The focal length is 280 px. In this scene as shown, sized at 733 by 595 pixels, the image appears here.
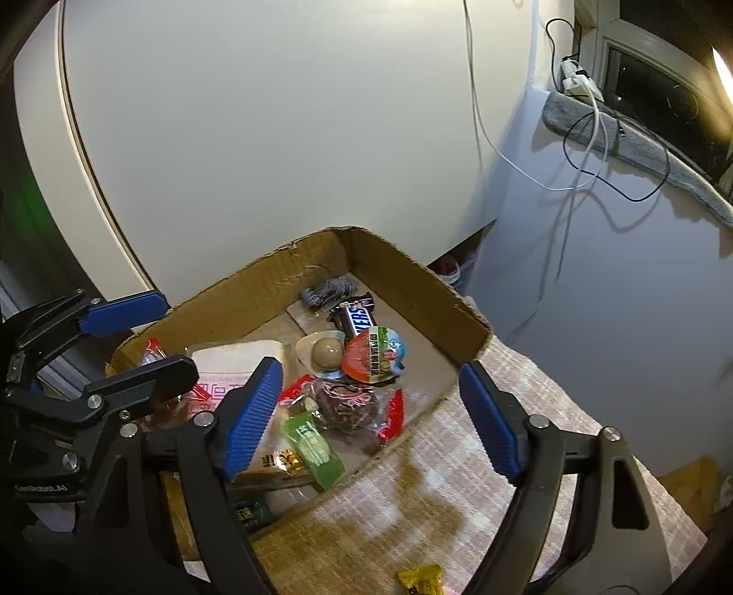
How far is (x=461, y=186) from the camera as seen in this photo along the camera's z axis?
0.419 meters

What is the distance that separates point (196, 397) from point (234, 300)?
0.096m

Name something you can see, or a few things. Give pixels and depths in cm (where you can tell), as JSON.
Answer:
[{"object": "cardboard box", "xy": [412, 279], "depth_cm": 22.4}, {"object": "round red-lidded cup", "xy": [374, 355], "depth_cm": 18.9}, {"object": "yellow packet", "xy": [422, 579]}, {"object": "checked cloth", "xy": [451, 457], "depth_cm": 16.9}, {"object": "black packet", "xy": [329, 291], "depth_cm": 26.5}, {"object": "green packet", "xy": [312, 446], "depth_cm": 14.4}]

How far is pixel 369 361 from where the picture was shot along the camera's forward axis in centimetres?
18.9

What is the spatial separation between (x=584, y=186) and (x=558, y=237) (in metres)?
0.130

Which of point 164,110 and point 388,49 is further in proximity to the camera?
point 388,49

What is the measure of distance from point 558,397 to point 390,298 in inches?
7.15

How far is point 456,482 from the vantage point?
156 mm

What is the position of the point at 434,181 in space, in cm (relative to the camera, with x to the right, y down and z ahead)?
(9.4, -15.1, 37.0)

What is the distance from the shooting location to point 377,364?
18.9 centimetres

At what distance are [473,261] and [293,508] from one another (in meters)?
0.691

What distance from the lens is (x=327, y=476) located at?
13.7cm

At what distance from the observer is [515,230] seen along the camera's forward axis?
0.576 metres

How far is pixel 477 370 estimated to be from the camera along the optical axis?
9.8 centimetres

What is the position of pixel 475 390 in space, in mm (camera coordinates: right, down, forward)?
(39, 37, 92)

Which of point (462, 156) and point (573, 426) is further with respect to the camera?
point (462, 156)

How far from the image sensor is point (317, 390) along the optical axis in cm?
17.3
